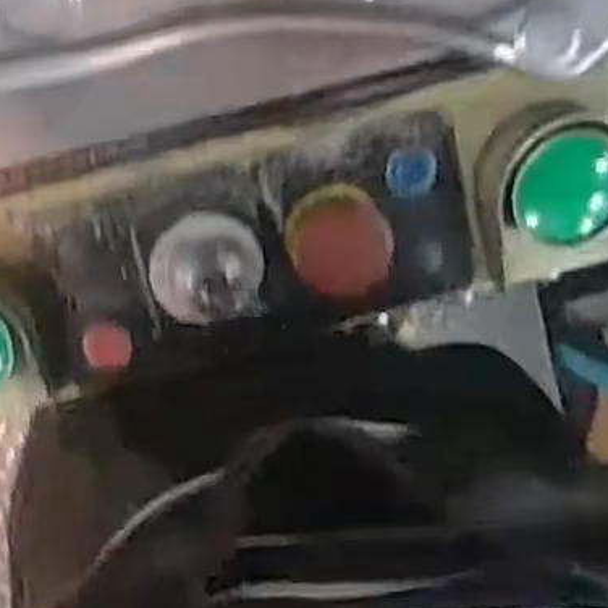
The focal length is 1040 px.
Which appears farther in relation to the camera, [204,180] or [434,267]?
[434,267]

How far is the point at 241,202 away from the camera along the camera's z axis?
2.027ft

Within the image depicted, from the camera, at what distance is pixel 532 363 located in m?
1.44

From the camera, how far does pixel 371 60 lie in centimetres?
58.0

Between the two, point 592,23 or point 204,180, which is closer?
point 592,23

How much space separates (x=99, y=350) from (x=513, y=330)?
885mm

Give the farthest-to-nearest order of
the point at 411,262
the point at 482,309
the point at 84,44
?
1. the point at 482,309
2. the point at 411,262
3. the point at 84,44

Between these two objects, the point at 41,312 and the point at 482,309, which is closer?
the point at 41,312

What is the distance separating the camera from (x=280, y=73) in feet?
1.89

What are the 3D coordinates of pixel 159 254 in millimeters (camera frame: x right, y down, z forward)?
(-87, -30, 619)

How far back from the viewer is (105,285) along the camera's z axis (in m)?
0.62

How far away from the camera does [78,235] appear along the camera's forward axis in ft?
2.00

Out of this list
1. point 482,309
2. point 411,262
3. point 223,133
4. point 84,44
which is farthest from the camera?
point 482,309

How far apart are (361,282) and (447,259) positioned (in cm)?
7.2

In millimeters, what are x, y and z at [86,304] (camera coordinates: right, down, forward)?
(-133, 0, 627)

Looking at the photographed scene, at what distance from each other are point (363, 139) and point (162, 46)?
0.448 ft

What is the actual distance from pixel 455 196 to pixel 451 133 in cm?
4.1

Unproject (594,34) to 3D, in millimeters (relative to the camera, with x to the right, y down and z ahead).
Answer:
(145, -136, 541)

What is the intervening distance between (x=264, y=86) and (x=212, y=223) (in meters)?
0.09

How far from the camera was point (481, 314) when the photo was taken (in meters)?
1.39

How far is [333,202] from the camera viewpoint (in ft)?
2.04

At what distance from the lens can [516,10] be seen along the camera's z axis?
21.02 inches

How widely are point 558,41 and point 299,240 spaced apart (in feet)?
0.60
